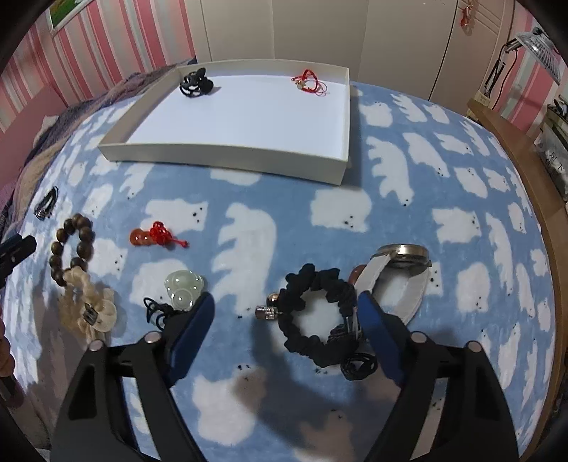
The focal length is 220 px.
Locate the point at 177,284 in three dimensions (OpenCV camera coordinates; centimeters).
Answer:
(-8.8, 4.2, 16.2)

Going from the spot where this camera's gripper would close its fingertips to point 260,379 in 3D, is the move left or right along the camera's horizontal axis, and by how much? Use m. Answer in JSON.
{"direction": "left", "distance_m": 0.019}

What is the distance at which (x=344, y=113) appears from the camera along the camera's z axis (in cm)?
25.6

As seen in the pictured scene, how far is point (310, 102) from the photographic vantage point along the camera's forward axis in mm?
274

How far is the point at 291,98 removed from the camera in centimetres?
27.9

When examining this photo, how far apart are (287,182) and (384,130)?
164 mm

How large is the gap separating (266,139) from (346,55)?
929 mm

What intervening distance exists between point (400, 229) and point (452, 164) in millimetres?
156

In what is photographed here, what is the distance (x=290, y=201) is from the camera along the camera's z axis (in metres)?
0.200

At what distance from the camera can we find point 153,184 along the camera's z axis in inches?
8.47

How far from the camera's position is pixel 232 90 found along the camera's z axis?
29.7 cm

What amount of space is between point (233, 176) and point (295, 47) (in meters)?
0.956

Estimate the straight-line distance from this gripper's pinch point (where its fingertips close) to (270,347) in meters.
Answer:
0.051

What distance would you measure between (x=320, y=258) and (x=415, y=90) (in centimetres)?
117.8

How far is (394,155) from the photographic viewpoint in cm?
22.9

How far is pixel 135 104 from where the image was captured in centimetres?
25.3

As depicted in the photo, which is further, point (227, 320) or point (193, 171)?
point (193, 171)

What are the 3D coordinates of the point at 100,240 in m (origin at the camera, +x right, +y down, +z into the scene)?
(-0.211, 0.008, 0.185)

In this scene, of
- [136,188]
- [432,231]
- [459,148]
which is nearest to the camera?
[432,231]

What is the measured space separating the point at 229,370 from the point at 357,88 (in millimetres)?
424

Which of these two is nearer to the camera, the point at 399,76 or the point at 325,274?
the point at 325,274

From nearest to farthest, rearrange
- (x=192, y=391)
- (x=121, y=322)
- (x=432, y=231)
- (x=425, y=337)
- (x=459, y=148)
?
(x=425, y=337) → (x=192, y=391) → (x=121, y=322) → (x=432, y=231) → (x=459, y=148)

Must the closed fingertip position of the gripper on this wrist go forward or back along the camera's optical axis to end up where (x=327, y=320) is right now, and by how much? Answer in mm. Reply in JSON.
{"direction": "forward", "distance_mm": 24}

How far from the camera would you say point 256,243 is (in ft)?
0.598

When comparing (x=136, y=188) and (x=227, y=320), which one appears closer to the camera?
(x=227, y=320)

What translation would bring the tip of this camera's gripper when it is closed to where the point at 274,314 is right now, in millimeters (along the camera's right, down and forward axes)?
(-8, 21, 19)

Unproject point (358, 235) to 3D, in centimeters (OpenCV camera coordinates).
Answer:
(6.4, 0.2, 18.4)
